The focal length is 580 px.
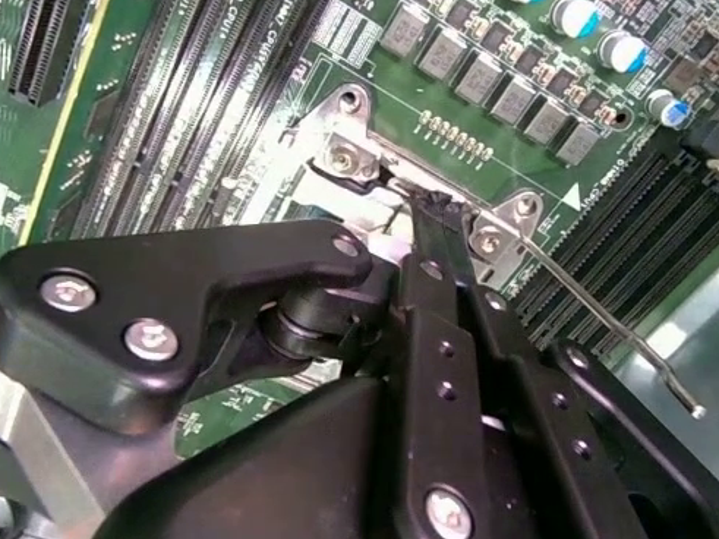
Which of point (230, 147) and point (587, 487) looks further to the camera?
point (230, 147)

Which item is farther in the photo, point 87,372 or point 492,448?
point 492,448

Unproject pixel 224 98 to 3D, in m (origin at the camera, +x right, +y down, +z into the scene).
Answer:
(-0.033, -0.042, 0.143)

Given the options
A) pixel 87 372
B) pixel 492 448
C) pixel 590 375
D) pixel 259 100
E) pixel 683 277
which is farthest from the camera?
pixel 683 277

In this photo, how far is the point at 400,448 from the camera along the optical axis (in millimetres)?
70

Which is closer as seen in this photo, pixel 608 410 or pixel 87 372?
pixel 87 372

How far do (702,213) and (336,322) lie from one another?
0.111 meters

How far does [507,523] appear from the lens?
75 millimetres

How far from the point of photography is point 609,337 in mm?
180

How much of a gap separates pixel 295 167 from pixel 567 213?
0.249 ft

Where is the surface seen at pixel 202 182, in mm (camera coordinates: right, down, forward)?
(-41, -23, 154)

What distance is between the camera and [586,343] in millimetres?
181

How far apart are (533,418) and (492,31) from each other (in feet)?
0.298

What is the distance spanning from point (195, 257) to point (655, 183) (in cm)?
12.4

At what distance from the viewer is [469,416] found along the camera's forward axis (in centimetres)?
8.0

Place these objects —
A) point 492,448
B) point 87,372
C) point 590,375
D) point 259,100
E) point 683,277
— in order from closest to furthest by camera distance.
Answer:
point 87,372
point 492,448
point 590,375
point 259,100
point 683,277

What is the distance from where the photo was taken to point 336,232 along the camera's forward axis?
11.8cm

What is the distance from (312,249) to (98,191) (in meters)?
0.078

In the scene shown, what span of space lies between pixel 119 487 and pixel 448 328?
56mm

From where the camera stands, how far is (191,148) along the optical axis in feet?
0.489

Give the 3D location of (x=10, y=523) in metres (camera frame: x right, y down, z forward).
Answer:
(-0.149, 0.109, 0.251)

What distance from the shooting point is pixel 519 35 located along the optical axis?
0.440 ft

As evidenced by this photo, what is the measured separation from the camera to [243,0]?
0.131m
